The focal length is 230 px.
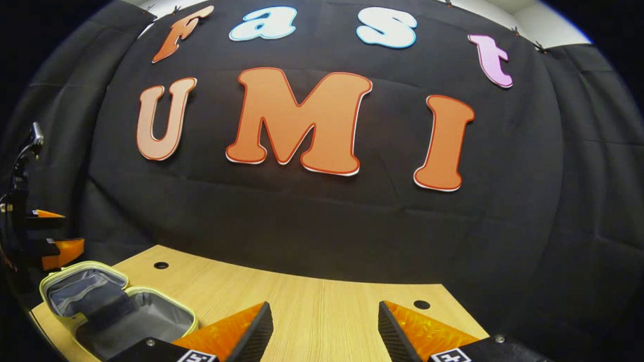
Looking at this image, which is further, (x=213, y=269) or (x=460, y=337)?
(x=213, y=269)

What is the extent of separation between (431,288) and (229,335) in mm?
784

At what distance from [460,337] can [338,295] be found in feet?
1.95

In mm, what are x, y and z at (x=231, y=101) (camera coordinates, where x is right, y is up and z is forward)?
(-263, 272, 589)

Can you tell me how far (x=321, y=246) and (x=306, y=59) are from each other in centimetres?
62.4

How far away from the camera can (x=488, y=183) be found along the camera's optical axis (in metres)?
0.57

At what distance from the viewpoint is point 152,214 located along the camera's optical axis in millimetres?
655

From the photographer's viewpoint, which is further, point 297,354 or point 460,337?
point 297,354

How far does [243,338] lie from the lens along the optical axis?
0.275ft

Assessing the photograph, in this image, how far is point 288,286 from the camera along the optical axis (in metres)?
0.60

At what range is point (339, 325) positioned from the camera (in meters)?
0.44

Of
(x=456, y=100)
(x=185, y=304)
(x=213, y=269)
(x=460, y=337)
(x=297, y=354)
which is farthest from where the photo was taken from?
(x=213, y=269)

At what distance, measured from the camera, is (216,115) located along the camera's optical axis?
59.5 centimetres

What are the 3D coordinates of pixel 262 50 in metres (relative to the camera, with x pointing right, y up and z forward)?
(-0.184, 0.470, 0.576)

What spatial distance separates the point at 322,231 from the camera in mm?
630

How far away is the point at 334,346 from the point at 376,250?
1.145 feet

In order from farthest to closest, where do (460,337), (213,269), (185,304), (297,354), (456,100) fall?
(213,269), (456,100), (185,304), (297,354), (460,337)

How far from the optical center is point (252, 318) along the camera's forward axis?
109 millimetres

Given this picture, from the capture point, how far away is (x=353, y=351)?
0.35 m

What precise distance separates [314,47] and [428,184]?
0.56 m

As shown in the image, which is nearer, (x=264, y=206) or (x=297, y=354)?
(x=297, y=354)

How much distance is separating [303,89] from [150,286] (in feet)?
2.52

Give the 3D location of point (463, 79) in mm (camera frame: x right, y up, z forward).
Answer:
(436, 379, 538)
